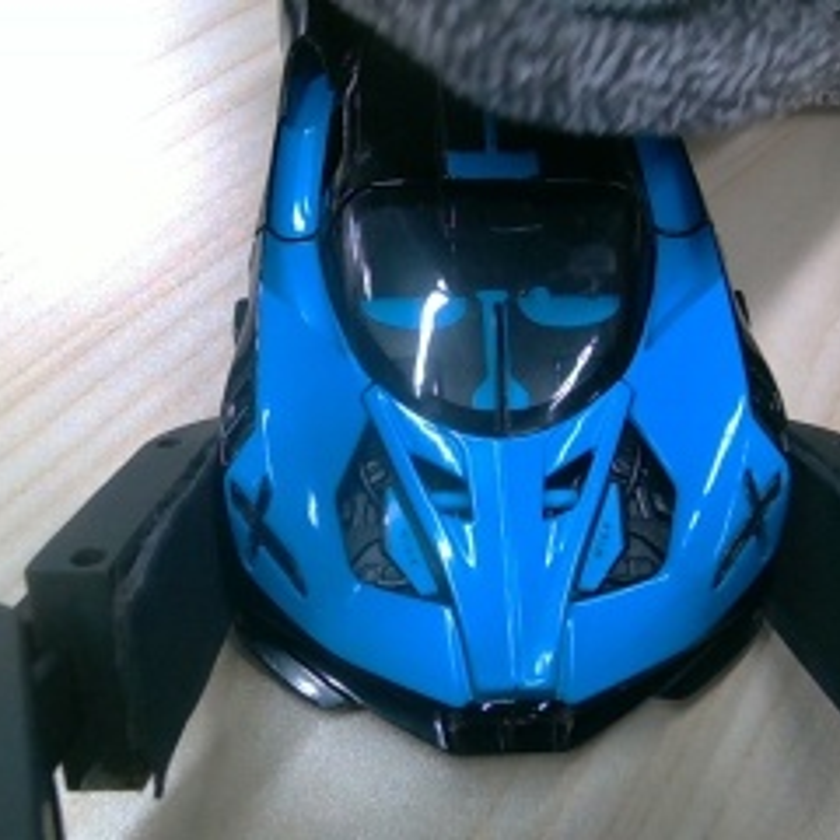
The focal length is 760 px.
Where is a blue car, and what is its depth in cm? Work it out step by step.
Pixel: (505, 421)
Endpoints: (443, 748), (566, 137)
Apparent span = sqrt((566 - 443)**2 + (748 - 137)**2) = 623 px
Real span ~ 7.1 cm
Distance from the camera = focal length * real span / apparent span = 760 * 7.1 / 623 = 8.7 cm
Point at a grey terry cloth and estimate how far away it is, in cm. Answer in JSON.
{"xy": [582, 64], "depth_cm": 9.4}
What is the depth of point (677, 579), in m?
0.08
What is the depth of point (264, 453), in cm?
7.9
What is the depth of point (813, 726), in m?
0.10
